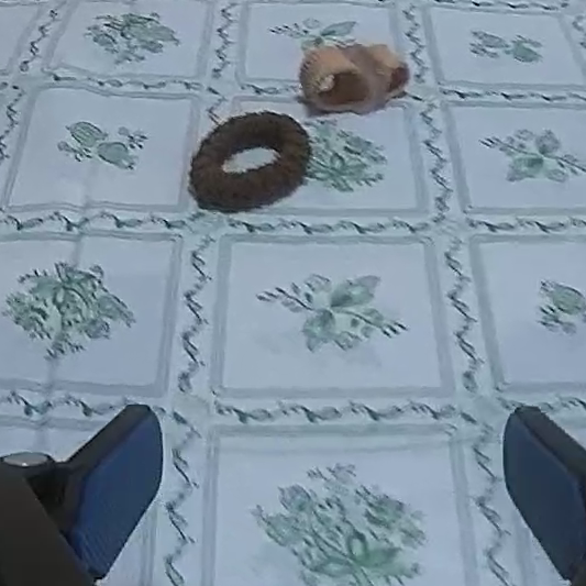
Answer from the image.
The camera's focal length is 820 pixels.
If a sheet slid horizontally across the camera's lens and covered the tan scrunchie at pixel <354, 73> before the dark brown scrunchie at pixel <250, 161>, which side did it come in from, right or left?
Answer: right
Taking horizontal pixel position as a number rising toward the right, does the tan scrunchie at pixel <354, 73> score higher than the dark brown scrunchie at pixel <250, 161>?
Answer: yes
